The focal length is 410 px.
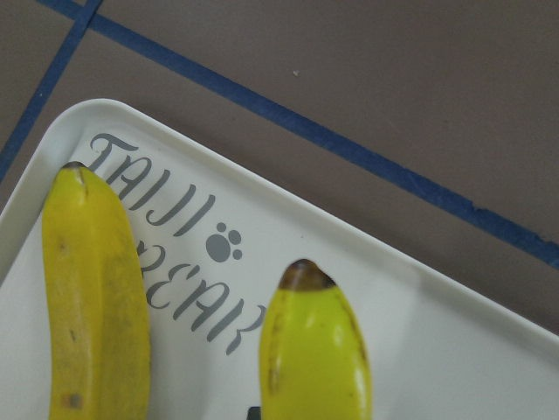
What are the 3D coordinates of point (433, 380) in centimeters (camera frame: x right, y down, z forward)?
(6.9, 7.6, 18.3)

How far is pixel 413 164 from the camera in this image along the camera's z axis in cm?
19.6

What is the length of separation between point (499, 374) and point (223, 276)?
13.4 cm

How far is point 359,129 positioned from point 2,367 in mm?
225

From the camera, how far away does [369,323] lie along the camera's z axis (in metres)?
0.190

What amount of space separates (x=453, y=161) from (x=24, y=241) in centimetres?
22.8

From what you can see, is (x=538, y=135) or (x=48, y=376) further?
(x=48, y=376)

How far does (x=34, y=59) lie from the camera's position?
0.775ft

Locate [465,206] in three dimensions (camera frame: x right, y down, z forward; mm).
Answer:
(87, -3, 191)

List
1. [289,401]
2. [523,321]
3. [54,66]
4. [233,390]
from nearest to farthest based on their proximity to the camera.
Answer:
[289,401], [523,321], [233,390], [54,66]

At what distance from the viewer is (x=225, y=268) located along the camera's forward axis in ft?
0.668

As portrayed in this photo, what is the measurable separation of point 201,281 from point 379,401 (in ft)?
0.333

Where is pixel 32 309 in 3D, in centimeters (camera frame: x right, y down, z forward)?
(-13.3, 5.2, 21.7)

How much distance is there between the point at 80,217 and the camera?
7.20 inches

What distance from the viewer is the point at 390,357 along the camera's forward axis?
18.7cm

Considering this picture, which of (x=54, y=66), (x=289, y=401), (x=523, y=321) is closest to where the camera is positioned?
(x=289, y=401)

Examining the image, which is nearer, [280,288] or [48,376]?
[280,288]

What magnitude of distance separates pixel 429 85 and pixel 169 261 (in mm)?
157

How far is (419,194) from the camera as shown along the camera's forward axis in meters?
0.194

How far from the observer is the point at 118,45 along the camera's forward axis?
8.99 inches

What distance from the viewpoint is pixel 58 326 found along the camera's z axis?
176 millimetres

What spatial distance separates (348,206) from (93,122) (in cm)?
14.3

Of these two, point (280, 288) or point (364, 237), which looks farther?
point (364, 237)
